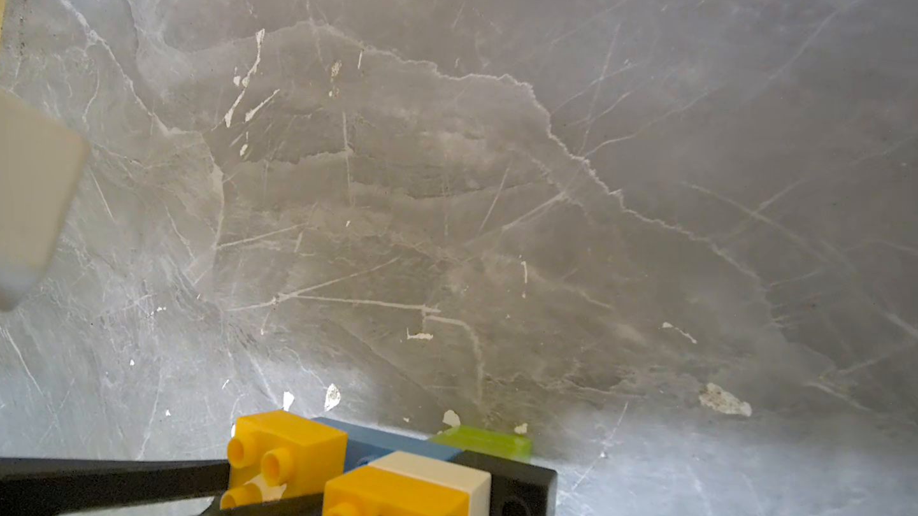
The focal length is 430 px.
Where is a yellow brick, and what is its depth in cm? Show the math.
Pixel: (284, 452)
Endpoints: (230, 463), (346, 443)
Size in the image = sqrt((346 - 230)**2 + (463 - 443)**2) = 118 px
True size ~ 3.5 cm
Distance from the camera = focal length * true size / size in the image = 430 * 3.5 / 118 = 12.8 cm
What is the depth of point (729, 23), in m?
0.14
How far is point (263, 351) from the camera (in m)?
0.22
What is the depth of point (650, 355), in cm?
14.6
